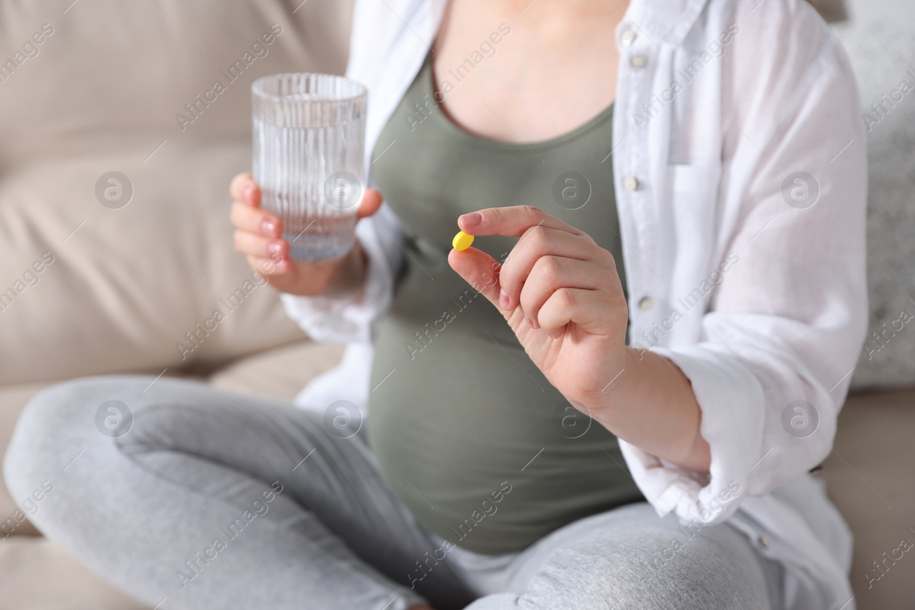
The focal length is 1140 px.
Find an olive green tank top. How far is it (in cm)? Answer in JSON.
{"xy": [470, 354], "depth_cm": 113.5}
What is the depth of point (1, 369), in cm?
148.8
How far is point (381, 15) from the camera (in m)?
1.249
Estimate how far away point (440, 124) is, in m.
1.133
